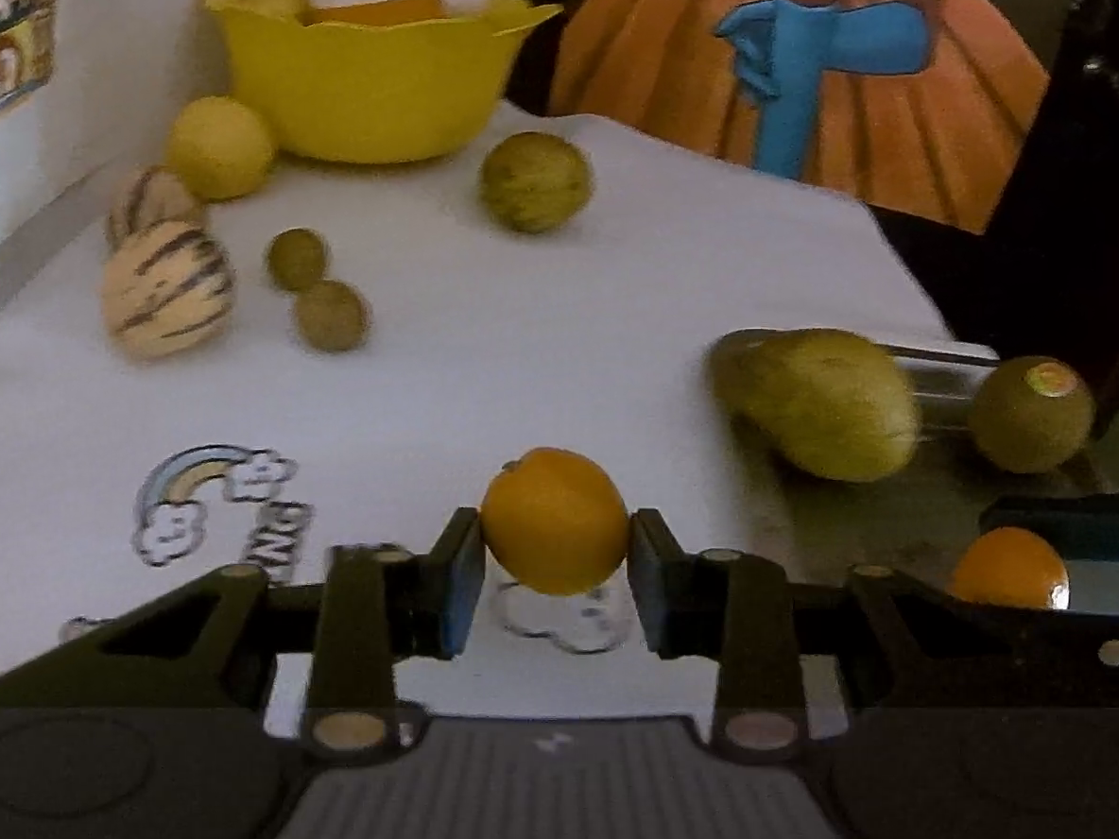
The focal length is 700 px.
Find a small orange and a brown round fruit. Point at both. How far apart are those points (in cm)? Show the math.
Small orange: pixel (551, 514), depth ≈ 14.8 cm
Brown round fruit: pixel (331, 314), depth ≈ 25.3 cm
Difference in the image plane ≈ 9.7 cm
Depth difference = 25.3 - 14.8 = 10.5 cm
Distance = √(difference in the image plane² + depth difference²) = √(9.7² + 10.5²) = 14.3 cm
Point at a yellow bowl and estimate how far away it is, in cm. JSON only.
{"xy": [341, 93], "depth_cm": 33.9}
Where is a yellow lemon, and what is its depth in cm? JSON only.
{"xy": [220, 147], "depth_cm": 31.8}
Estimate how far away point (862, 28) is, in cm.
66.5
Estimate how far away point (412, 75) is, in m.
0.34
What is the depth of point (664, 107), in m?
0.74
